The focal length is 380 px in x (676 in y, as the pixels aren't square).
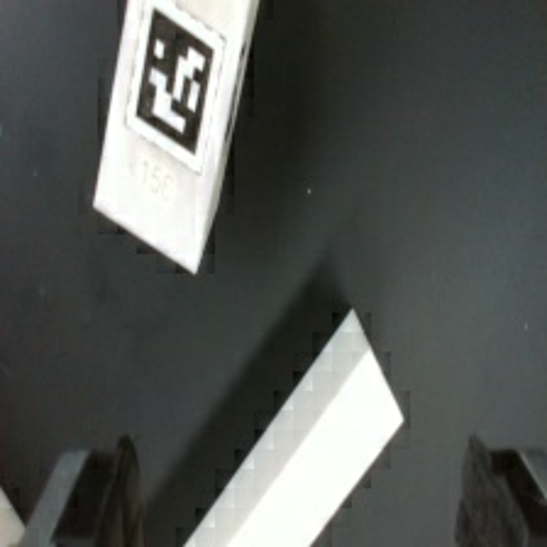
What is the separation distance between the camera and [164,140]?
0.414ft

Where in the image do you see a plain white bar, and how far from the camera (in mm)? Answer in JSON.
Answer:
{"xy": [306, 440], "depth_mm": 143}

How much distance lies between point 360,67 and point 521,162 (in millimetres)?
72

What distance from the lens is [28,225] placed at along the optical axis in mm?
161

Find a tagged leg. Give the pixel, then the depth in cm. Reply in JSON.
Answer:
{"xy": [177, 123], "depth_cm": 12.5}

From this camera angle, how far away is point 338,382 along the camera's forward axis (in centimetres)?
14.4

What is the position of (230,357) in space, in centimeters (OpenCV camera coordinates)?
(-2.1, 2.2, 17.0)

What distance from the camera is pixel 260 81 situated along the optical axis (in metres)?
0.156

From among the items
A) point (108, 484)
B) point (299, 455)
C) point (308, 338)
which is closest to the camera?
point (108, 484)

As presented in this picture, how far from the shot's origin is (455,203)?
0.537 feet

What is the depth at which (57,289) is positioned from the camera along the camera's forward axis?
0.164 metres

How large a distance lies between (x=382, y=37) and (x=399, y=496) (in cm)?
11.5

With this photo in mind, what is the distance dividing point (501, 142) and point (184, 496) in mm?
163

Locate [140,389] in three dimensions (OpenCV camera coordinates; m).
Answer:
(-0.060, 0.030, 0.171)

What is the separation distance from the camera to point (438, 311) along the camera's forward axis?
169 mm

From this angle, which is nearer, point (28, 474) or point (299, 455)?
point (299, 455)

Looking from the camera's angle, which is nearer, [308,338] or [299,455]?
[299,455]

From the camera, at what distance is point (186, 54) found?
0.403 feet

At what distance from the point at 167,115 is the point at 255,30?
0.153 ft
